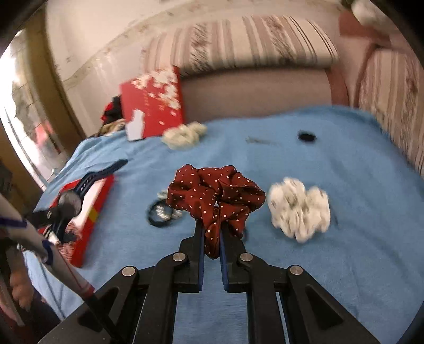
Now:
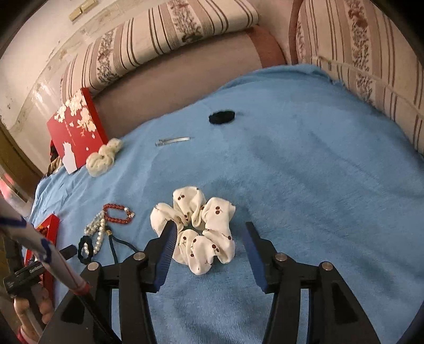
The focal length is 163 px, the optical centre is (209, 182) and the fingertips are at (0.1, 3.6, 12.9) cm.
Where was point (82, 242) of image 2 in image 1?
[153, 204]
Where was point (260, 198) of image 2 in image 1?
[339, 201]
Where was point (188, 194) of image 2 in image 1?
[297, 184]
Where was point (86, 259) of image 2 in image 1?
[159, 223]
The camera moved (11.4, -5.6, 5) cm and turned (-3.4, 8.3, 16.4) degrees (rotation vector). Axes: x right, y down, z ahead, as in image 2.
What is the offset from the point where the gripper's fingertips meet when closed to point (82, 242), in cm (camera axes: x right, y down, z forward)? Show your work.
Same point in image 1: (153, 204)
Lens distortion: too large to triangulate
Depth by eye ≈ 21.4 cm
Right of the camera ≈ -23.1 cm
Down from the camera ≈ 11.1 cm
From the fingertips = (right, down, depth) - fingertips = (-23.1, 11.1, 21.4) - (0.1, 3.6, 12.9) = (-23.2, 7.5, 8.5) cm
Is that point where the fingertips would close? no
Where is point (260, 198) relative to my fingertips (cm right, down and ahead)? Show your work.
Same point in image 1: (339, 201)
Lens distortion: too large to triangulate
Depth by eye ≈ 17.5 cm
Right of the camera ≈ 5.7 cm
Down from the camera ≈ 1.8 cm
From the fingertips = (right, down, depth) - fingertips = (5.7, 1.8, 17.5) - (0.1, 3.6, 12.9) = (5.6, -1.8, 4.6) cm
Is that point where the fingertips would close? no
